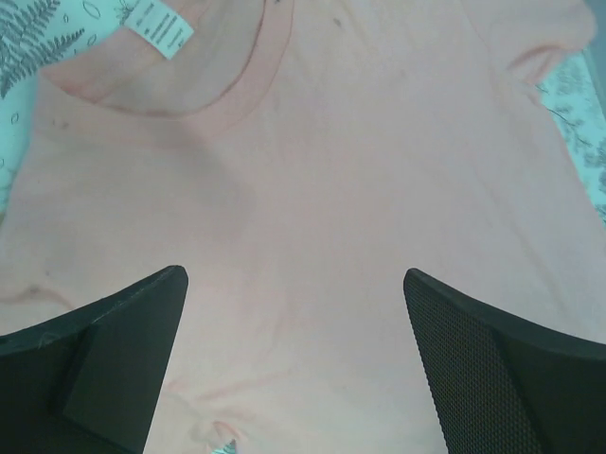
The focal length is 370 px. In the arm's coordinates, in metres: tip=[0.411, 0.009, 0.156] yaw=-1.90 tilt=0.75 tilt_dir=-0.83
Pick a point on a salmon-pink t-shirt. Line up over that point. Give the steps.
Salmon-pink t-shirt: at (323, 147)
Where the gripper would land: (218, 213)
Offset right in the image ≈ 0.084 m
Offset up in the image ≈ 0.048 m
Image right, in the arm's axes = (cos(yaw), sin(yaw)) = (cos(-1.90), sin(-1.90)) = (-0.323, -0.946)
Image up, in the arm's axes = (-sin(yaw), cos(yaw)) = (0.946, -0.323)
Move = offset right · image right + offset up · image up = 0.084 · (-0.323, -0.946) + 0.048 · (0.946, -0.323) = (0.018, -0.095) m
New position = tip + move = (0.411, 0.009) + (0.018, -0.095) = (0.429, -0.086) m
Length of the move = √(0.018² + (-0.095)²) = 0.097 m
Already lined up (within 0.02 m)? 0.097 ≥ 0.02, so no
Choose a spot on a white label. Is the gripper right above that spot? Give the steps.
White label: at (152, 19)
Where the gripper would land: (218, 213)
Offset right in the image ≈ -0.036 m
Offset up in the image ≈ 0.126 m
Image right, in the arm's axes = (cos(yaw), sin(yaw)) = (cos(-1.90), sin(-1.90)) = (-0.323, -0.946)
Image up, in the arm's axes = (-sin(yaw), cos(yaw)) = (0.946, -0.323)
Move = offset right · image right + offset up · image up = -0.036 · (-0.323, -0.946) + 0.126 · (0.946, -0.323) = (0.131, -0.007) m
New position = tip + move = (0.411, 0.009) + (0.131, -0.007) = (0.542, 0.002) m
Length of the move = √(0.131² + (-0.007)²) = 0.131 m
Lined up (within 0.02 m)? 0.131 ≥ 0.02, so no
